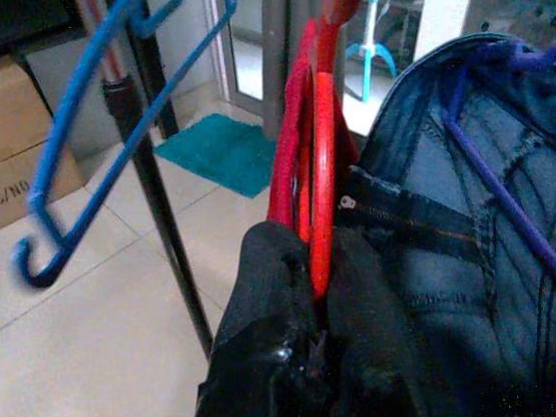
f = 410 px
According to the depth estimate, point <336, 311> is 6.8 centimeters from the camera.
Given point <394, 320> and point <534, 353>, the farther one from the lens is point <534, 353>.
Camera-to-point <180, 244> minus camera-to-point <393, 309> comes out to 34.8 centimeters.
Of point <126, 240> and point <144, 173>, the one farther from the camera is point <126, 240>.
